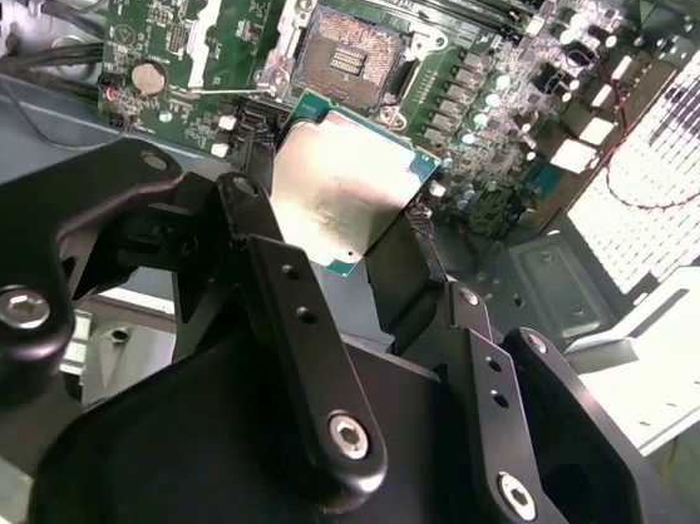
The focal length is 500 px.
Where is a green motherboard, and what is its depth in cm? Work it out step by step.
Location: (462, 35)
Edges: (102, 79), (637, 79)
Span in pixels = 637 - 102 = 535 px
Actual span ~ 32.1 cm
Distance from the camera = focal length * actual span / span in pixels = 500 * 32.1 / 535 = 30.0 cm
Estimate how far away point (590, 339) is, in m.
0.245
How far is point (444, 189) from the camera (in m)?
0.333
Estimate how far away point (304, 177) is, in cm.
14.6
